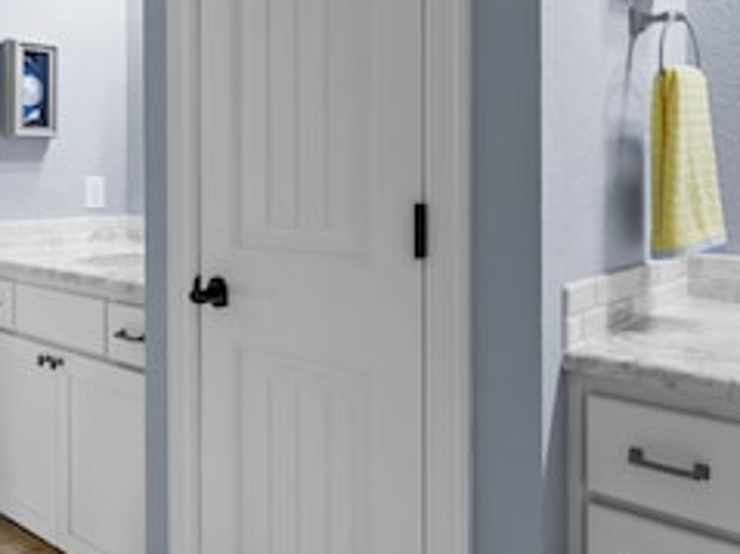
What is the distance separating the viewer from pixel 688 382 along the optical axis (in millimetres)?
1140

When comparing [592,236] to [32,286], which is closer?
[592,236]

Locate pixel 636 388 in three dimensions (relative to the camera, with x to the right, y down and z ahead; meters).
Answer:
(0.40, 0.16, 1.22)

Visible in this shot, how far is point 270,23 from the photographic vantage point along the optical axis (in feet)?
5.15

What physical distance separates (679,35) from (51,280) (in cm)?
180

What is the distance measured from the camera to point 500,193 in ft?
4.14

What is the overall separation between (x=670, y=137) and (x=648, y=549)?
657mm

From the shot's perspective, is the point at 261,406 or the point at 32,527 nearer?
the point at 261,406

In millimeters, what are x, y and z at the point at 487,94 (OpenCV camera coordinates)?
(186, -289, 1254)

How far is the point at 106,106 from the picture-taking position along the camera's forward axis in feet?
10.2

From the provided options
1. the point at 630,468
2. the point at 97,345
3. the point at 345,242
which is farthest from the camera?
the point at 97,345

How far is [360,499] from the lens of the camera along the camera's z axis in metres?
1.53

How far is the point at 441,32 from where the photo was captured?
128cm

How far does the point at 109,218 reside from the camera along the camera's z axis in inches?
125

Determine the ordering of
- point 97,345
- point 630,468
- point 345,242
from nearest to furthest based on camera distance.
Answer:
point 630,468
point 345,242
point 97,345

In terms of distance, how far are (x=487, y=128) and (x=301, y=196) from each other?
0.43m

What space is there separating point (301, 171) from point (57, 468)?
1405mm

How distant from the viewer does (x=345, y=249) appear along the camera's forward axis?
148cm

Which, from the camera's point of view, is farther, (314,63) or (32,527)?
(32,527)

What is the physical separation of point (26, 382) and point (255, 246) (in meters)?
1.29

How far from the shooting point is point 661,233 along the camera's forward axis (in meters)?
1.39

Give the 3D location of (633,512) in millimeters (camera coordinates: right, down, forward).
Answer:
(395, 341, 1253)

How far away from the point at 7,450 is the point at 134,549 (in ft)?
2.30
